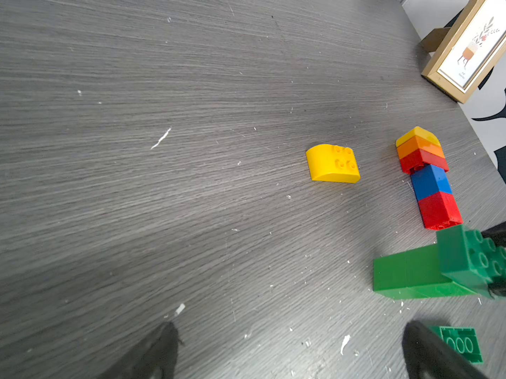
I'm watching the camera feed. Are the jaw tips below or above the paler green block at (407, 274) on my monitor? In the photo, the jaw tips are below the paler green block at (407, 274).
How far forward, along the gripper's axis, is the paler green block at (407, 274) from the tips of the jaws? 9.2 cm more.
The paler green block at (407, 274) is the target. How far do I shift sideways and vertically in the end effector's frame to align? To center the paler green block at (407, 274) on the tool axis, the gripper moves 10.3 cm right and 5.4 cm down.
